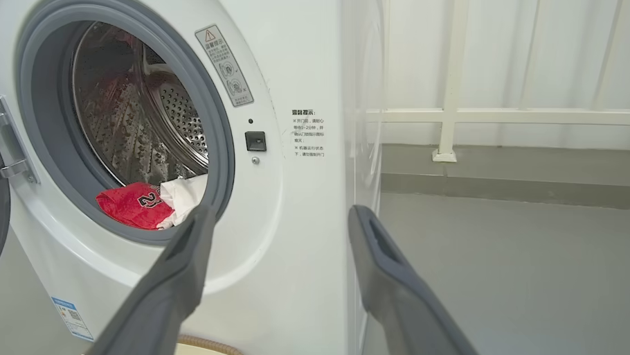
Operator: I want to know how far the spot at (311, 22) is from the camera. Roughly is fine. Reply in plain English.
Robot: The depth is 26 cm.
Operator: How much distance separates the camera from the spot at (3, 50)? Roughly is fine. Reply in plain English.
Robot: Depth: 36 cm.
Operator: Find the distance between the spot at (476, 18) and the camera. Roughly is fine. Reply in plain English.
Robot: That's 97 cm.
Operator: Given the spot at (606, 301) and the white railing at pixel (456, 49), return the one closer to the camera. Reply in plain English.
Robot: That's the spot at (606, 301).
